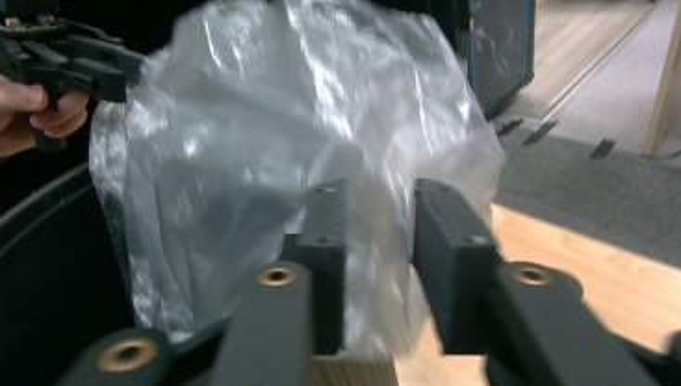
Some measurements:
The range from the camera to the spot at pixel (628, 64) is 199.3 centimeters.
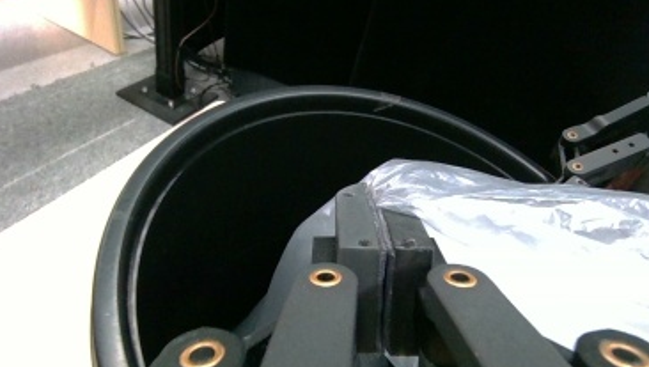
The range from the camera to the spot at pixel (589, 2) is 90.2 centimeters.
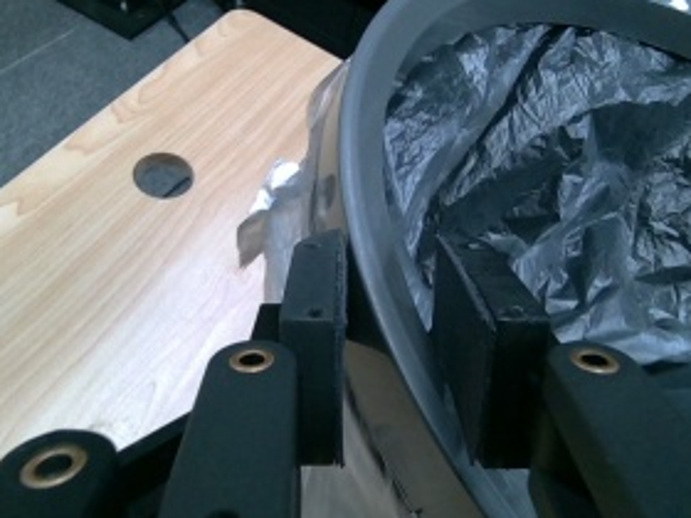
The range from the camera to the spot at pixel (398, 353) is 9.5 centimeters.
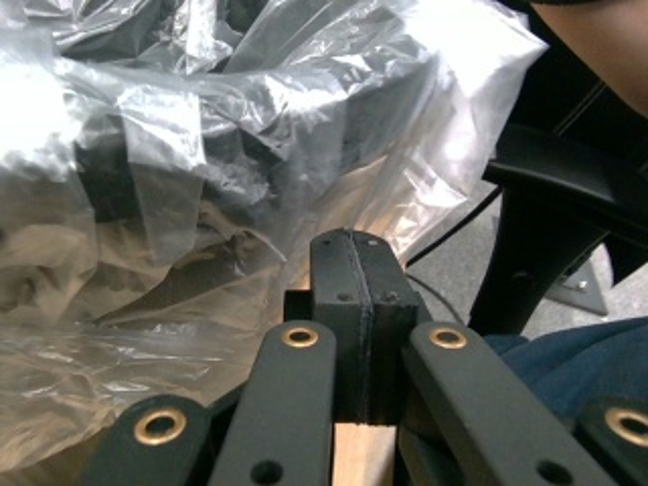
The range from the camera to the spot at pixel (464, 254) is 132.9 centimeters.
